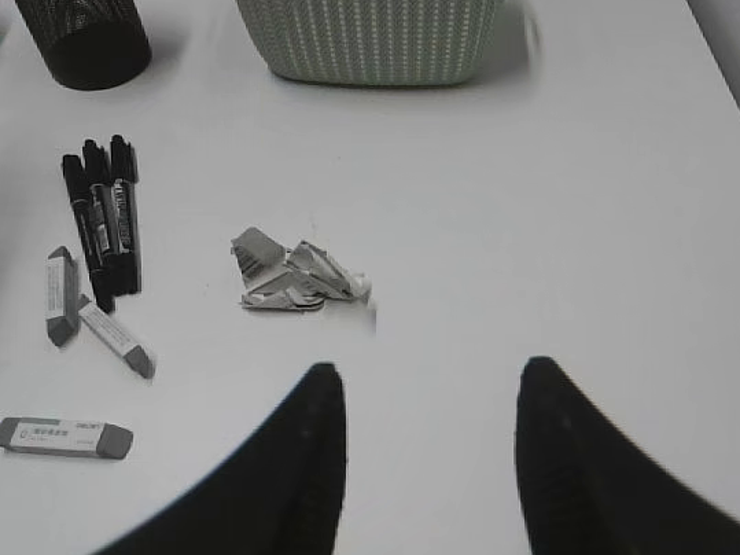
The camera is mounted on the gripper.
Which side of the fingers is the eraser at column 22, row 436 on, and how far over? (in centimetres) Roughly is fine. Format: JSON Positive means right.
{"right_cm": -20}
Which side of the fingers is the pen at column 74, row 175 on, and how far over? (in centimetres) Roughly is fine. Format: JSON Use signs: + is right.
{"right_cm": -23}
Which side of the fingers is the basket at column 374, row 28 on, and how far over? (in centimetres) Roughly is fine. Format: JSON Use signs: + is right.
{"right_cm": -4}
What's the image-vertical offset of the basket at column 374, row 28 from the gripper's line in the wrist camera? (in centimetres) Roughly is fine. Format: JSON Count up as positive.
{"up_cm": 3}
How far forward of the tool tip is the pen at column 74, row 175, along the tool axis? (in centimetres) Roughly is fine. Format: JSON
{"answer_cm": 33}
